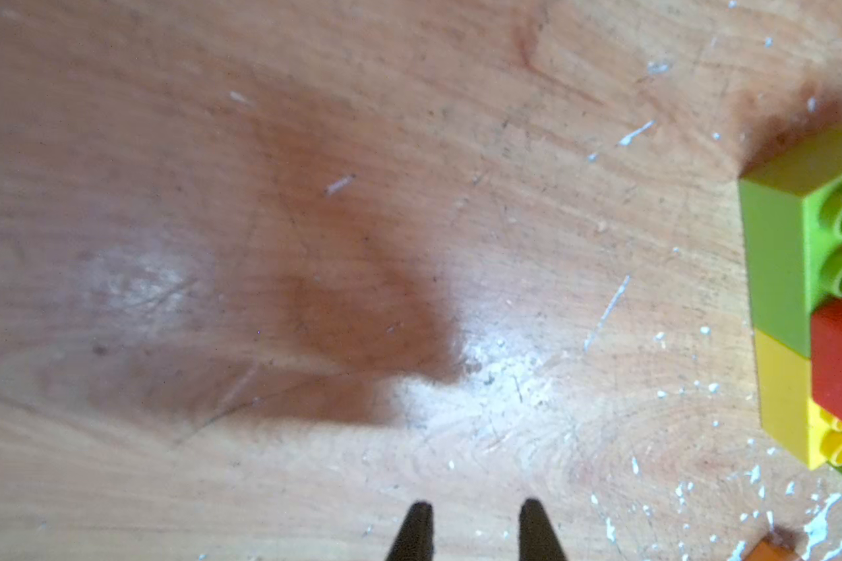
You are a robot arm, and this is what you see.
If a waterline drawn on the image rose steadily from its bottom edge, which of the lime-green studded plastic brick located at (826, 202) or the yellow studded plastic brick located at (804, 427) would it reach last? The lime-green studded plastic brick.
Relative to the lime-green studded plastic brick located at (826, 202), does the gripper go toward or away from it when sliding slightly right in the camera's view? Toward.
